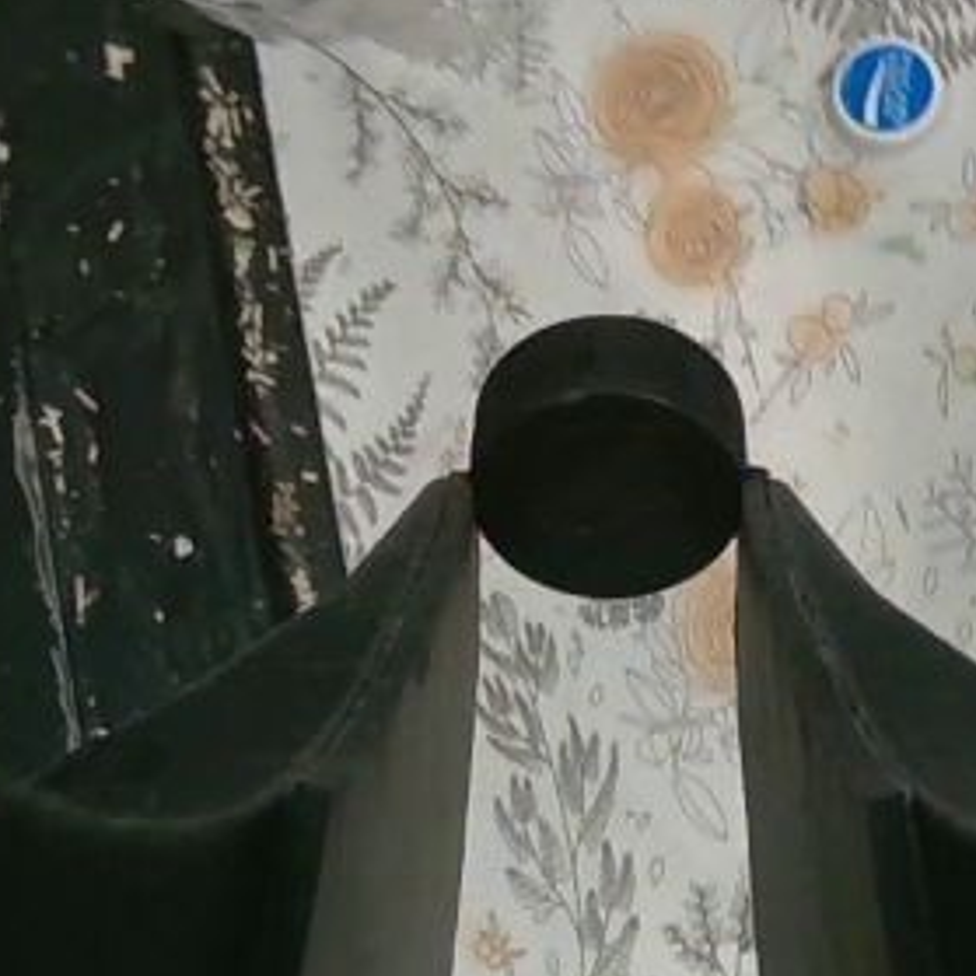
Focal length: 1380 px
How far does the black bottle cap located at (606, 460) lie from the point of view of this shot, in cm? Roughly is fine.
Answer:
14 centimetres
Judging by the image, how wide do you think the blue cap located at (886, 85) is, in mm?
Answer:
29 millimetres
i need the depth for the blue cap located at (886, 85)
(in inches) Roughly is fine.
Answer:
14 inches
